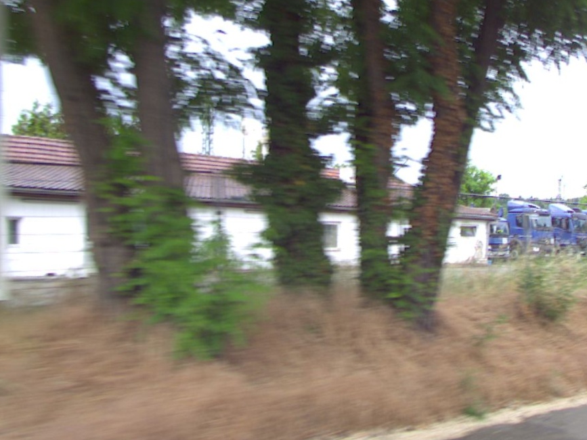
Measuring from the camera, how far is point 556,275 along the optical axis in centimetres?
1115

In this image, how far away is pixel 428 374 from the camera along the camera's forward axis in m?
6.47

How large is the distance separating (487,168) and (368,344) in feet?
131

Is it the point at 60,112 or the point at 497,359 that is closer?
the point at 60,112

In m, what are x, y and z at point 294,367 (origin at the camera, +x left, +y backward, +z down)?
(-0.01, -5.82, 1.24)

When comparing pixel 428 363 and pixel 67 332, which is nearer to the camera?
pixel 67 332

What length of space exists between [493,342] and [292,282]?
2583 mm

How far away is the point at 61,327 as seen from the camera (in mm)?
5523

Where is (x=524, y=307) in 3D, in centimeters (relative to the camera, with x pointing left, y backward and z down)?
(-322, -914, 117)

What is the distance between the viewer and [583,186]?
55626mm

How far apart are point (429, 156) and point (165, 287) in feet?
11.2

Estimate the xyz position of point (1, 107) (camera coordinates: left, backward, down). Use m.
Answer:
(2.62, -6.26, -0.96)

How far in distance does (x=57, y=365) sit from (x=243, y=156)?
11.7ft

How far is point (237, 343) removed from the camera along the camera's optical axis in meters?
5.96

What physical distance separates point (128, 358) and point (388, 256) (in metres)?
3.27

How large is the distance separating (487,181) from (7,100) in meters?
40.9

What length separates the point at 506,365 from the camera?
7.23 metres

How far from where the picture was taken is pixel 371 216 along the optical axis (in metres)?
7.37

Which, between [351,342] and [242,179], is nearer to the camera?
[351,342]

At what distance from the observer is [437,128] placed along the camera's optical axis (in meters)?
7.28

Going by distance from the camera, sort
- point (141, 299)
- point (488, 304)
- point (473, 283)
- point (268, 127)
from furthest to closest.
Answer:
point (473, 283) > point (488, 304) > point (268, 127) > point (141, 299)

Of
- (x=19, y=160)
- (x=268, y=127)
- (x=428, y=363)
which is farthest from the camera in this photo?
(x=19, y=160)

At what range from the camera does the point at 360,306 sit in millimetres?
7184
